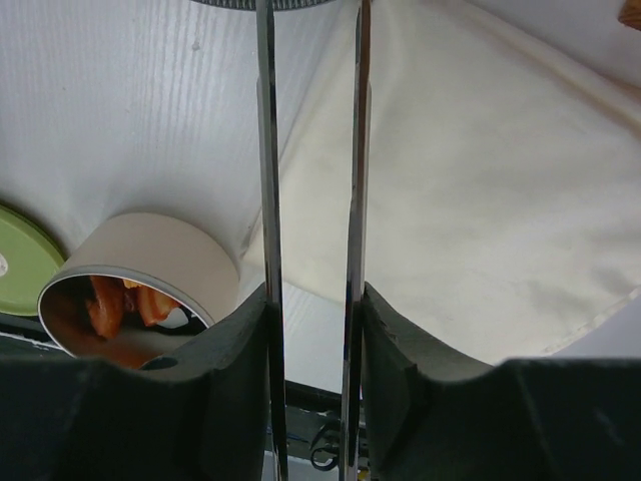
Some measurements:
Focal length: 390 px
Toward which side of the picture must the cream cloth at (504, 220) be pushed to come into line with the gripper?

left

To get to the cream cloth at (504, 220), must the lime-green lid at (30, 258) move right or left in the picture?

right

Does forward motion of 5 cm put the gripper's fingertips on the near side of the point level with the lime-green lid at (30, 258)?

Yes.

